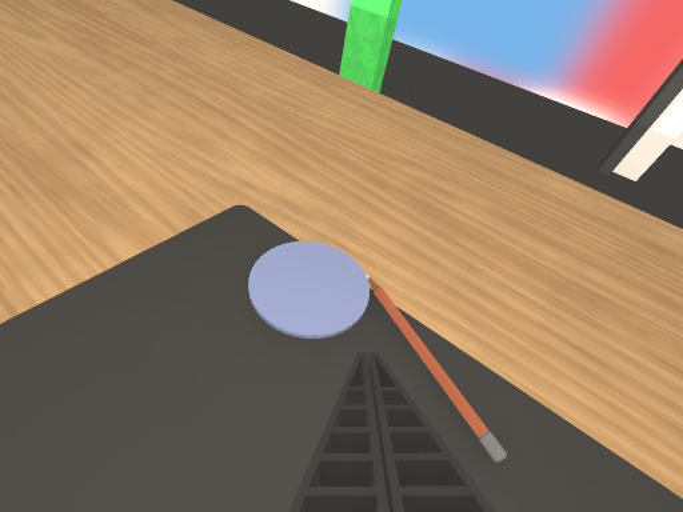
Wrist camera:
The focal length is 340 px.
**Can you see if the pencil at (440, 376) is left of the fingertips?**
nope

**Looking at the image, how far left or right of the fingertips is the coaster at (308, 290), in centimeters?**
3.6 cm left

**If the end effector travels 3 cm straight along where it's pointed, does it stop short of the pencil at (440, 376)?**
yep

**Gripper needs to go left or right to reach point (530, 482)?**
right

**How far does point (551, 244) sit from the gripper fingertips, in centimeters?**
30.9 cm

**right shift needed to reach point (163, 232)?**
nope

